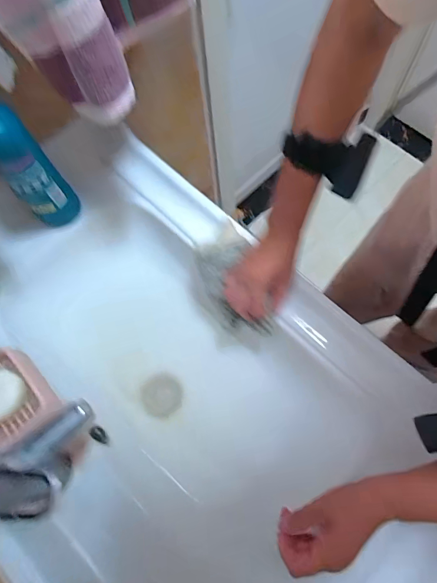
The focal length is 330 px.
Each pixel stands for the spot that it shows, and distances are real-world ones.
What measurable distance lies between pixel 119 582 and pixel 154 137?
2.462 feet

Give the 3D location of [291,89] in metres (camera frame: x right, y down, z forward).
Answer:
(0.267, -0.714, 1.216)

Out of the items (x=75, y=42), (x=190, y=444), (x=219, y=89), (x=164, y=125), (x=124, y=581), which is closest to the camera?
(x=75, y=42)

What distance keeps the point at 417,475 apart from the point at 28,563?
0.437 meters

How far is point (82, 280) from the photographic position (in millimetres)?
612

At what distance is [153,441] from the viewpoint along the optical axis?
1.728 ft

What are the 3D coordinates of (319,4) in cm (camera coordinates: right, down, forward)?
(30.0, -83.3, 100.4)

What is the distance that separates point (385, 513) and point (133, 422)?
0.386 meters

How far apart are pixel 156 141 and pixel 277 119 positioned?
73.3cm

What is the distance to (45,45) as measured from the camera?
1.218 ft

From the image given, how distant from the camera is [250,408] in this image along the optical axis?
0.555 m

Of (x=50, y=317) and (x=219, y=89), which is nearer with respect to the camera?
(x=50, y=317)

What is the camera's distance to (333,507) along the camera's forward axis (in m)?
0.321

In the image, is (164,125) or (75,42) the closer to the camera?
(75,42)

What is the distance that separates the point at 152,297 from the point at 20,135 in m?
0.313

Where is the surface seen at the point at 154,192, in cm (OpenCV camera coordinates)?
(-10.4, -16.1, 57.0)

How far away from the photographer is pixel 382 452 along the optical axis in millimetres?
434

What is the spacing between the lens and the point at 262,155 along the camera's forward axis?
1398mm

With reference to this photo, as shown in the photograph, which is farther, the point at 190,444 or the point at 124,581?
the point at 190,444

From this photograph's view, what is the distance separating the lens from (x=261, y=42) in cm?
103.0

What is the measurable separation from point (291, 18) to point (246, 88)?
0.217 meters

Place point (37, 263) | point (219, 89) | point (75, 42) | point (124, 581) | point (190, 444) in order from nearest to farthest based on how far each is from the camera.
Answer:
point (75, 42) → point (124, 581) → point (190, 444) → point (37, 263) → point (219, 89)

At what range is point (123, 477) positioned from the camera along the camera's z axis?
0.480 metres
